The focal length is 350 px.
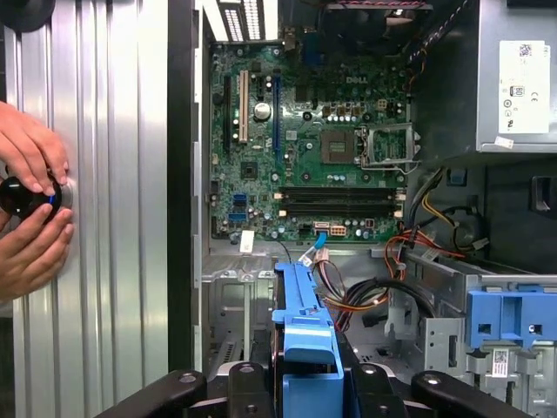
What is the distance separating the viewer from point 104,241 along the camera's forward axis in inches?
17.75

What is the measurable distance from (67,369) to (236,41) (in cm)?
47.9

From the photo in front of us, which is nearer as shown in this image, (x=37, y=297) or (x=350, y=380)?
(x=350, y=380)

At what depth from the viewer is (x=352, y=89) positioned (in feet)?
1.400

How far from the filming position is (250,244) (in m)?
0.374

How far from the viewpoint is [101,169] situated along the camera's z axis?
448 mm

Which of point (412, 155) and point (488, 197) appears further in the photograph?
point (488, 197)

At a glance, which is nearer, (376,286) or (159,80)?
(376,286)

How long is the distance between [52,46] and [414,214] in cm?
51.0

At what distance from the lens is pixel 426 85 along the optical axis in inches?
15.39

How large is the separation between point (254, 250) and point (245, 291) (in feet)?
0.455

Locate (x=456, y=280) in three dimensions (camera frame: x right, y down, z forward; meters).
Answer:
(0.160, 0.060, 0.307)

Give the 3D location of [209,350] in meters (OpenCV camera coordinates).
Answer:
(-0.086, 0.170, 0.426)

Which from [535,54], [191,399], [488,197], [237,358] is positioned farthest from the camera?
[488,197]

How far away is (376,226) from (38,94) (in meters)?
0.468

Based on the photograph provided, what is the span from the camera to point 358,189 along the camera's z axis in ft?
1.399

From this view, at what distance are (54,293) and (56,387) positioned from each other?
127mm

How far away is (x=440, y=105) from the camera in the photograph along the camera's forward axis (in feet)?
1.168

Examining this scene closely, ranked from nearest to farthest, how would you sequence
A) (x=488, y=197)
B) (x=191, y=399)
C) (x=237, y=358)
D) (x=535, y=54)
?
1. (x=191, y=399)
2. (x=535, y=54)
3. (x=237, y=358)
4. (x=488, y=197)

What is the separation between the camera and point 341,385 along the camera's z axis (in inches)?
4.51

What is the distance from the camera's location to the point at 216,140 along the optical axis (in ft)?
1.406

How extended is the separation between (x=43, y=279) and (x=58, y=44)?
0.304m

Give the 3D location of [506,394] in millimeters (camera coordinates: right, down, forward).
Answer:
(202, 159, 300)
